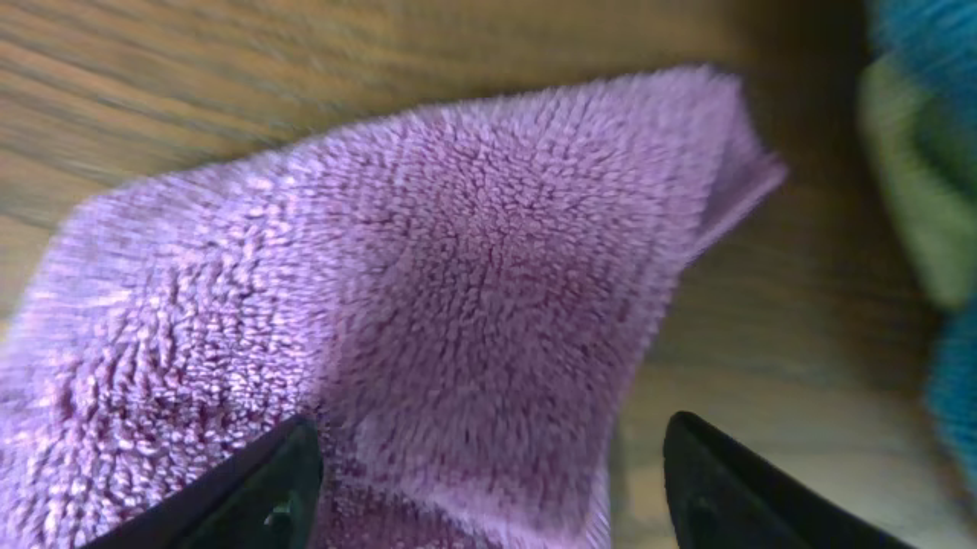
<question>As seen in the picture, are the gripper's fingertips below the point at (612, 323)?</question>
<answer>yes</answer>
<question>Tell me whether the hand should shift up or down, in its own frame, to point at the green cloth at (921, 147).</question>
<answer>up</answer>
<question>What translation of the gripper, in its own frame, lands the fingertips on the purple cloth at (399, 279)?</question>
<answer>left 2.0 cm, up 2.1 cm and forward 3.4 cm</answer>
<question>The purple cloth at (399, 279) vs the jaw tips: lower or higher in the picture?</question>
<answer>higher</answer>
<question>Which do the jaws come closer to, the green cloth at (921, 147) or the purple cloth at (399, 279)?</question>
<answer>purple cloth</answer>
